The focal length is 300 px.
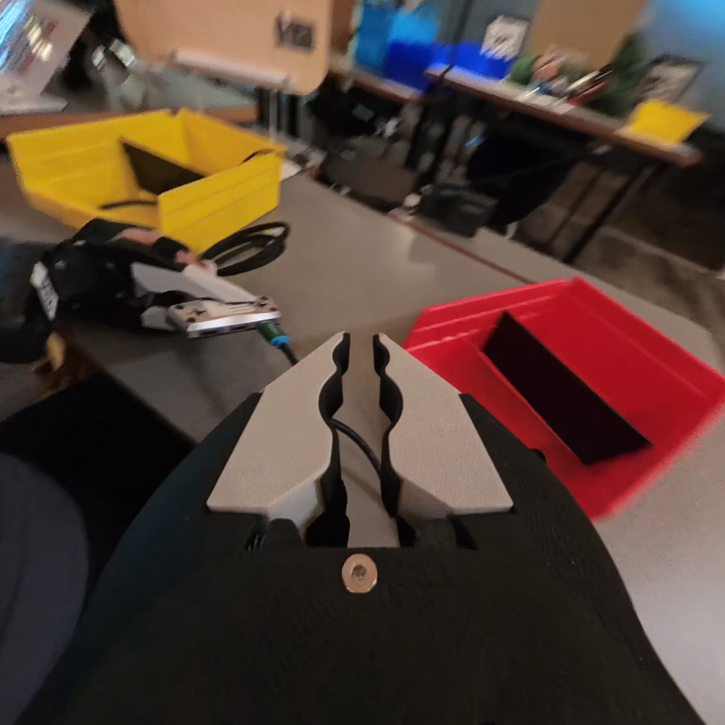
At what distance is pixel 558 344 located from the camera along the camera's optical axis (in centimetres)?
45.9

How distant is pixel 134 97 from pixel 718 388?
1.161m

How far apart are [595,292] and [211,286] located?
468mm

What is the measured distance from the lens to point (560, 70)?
4.327ft

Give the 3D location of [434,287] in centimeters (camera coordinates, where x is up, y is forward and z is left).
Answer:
(13.0, 52.6, -12.5)

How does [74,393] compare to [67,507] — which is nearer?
[67,507]

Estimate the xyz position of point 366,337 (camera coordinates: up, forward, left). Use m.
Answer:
(0.034, 0.411, -0.005)

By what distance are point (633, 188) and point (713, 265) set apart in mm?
2474

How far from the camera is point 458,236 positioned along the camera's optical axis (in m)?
0.679

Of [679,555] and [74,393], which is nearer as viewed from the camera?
[679,555]

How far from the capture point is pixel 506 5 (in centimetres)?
268.8

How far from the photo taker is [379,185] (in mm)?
746

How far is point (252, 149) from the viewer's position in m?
0.537

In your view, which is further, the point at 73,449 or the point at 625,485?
the point at 73,449

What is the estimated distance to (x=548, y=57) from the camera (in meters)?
1.273

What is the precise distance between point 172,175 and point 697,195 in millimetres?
4228

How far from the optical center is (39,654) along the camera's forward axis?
21.2 cm

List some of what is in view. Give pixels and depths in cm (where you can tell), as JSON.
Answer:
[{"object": "yellow bin", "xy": [215, 192], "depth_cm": 42.2}, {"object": "coiled cable", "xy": [251, 247]}, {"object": "red bin", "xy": [491, 321], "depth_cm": 38.2}, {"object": "thin black cable", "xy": [359, 441]}, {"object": "silver switch", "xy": [225, 319], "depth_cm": 27.5}, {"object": "grey table", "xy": [353, 266], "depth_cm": 51.5}]
